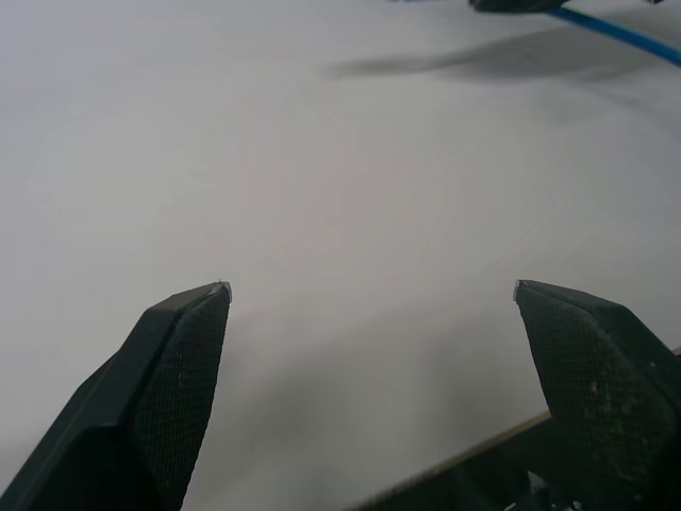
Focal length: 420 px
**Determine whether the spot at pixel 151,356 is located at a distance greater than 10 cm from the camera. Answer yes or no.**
No.

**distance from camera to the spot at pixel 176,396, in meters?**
0.069 m.

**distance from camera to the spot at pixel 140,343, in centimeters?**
6.6 cm.

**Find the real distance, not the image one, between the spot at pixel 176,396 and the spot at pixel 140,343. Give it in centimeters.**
1.1 cm.

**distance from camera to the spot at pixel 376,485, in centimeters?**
12.0 cm.

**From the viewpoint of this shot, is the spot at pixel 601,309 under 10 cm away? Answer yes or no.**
Yes.

